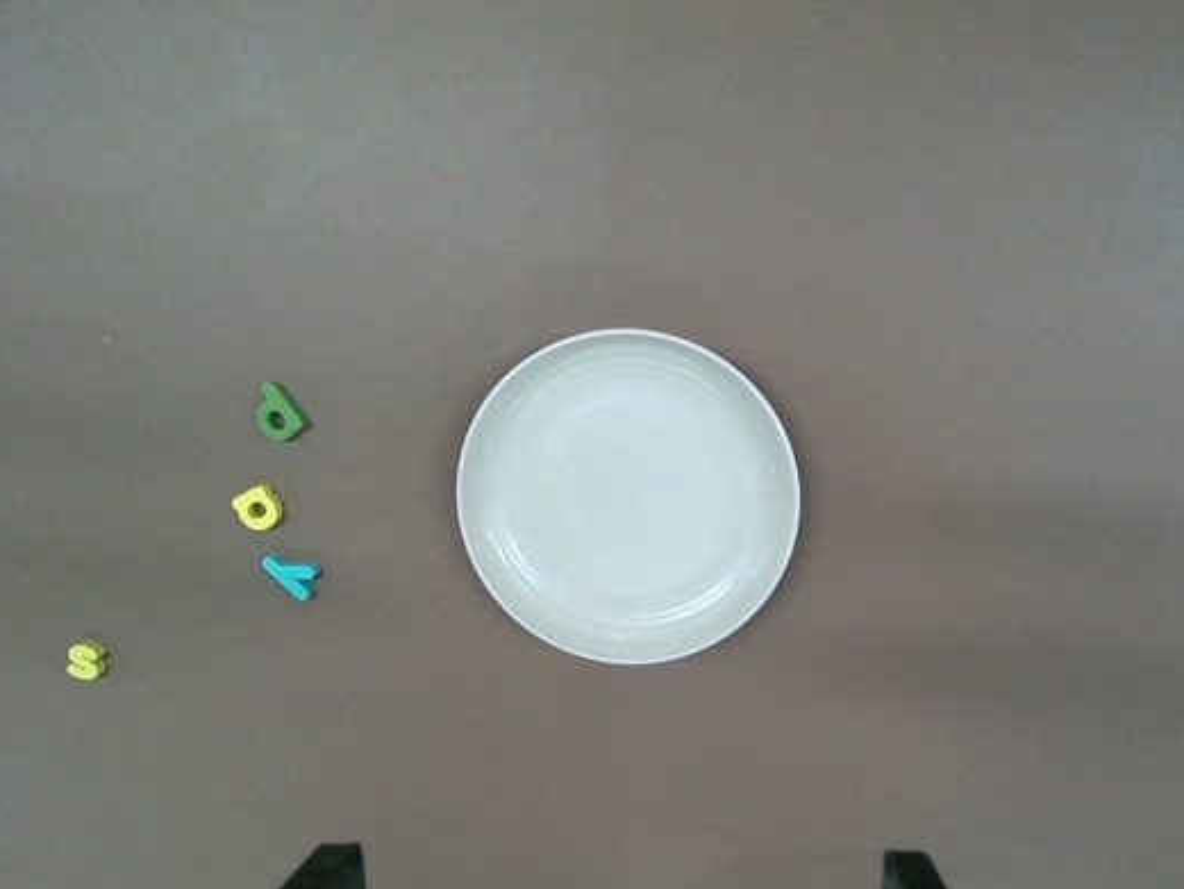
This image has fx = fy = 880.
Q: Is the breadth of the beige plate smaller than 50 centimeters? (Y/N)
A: Y
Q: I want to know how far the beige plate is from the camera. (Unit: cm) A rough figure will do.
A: 53
